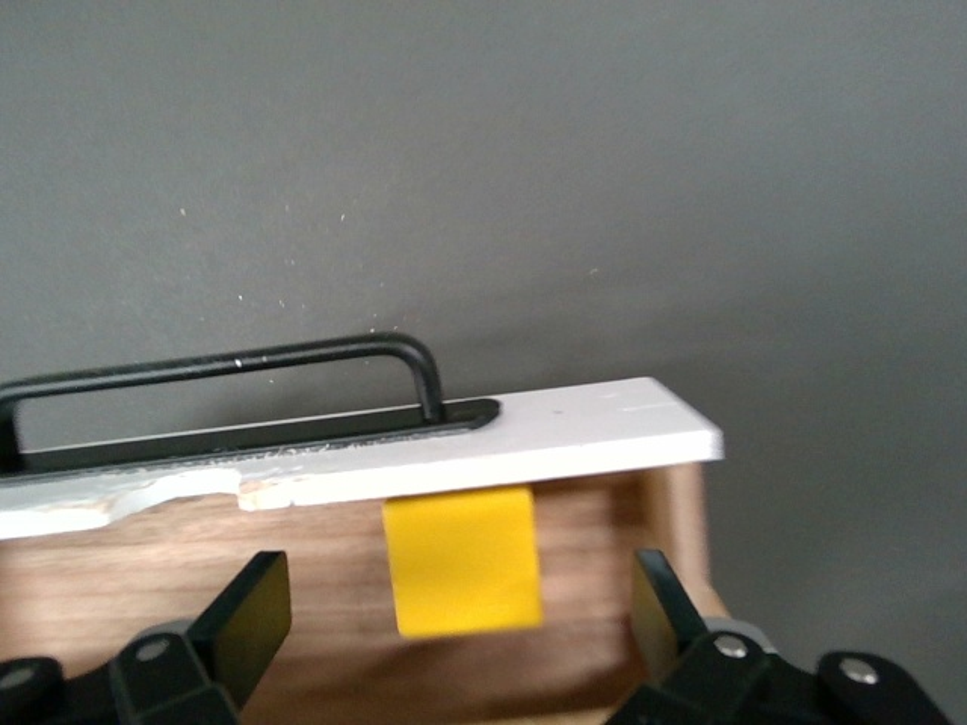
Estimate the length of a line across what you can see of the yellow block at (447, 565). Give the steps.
True span ≈ 4.6 cm
Endpoints: (390, 572), (538, 555)
Span in pixels = √((538 − 390)² + (572 − 555)²) = 149 px
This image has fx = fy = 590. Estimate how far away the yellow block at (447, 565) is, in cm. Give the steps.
Distance = focal length × true span ÷ span in pixels = 590 × 4.6 ÷ 149 = 18.2 cm
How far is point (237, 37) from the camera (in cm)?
31.6
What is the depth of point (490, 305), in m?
0.343
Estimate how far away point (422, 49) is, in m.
0.319
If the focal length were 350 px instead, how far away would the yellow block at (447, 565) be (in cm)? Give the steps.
Distance = focal length × true span ÷ span in pixels = 350 × 4.6 ÷ 149 = 10.8 cm
